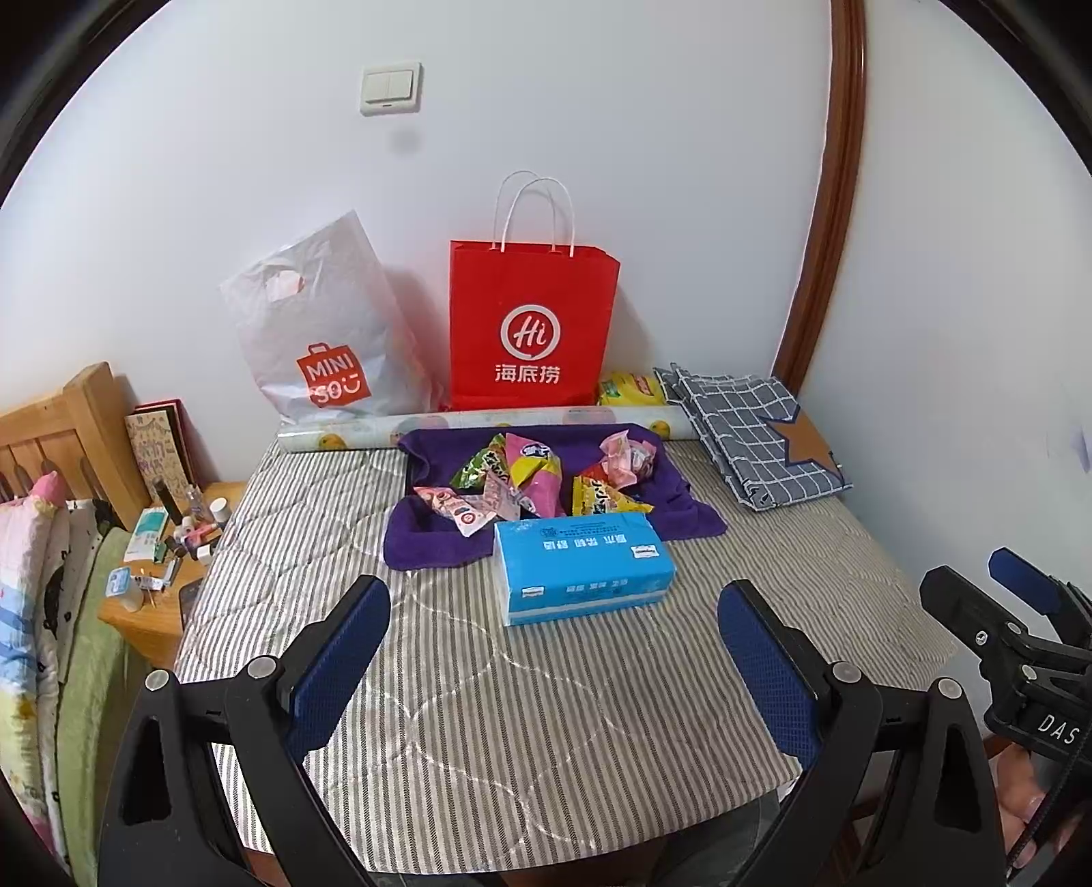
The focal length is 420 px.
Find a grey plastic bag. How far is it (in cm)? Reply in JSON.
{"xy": [321, 327], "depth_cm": 45.6}
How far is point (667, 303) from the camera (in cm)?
70.2
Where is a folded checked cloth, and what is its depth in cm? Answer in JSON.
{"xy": [751, 437], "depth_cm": 64.5}
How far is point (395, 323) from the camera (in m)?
0.522
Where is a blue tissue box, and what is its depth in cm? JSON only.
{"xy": [581, 567], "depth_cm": 35.5}
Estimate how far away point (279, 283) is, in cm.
39.2
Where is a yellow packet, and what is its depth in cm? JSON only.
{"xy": [632, 389], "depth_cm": 71.6}
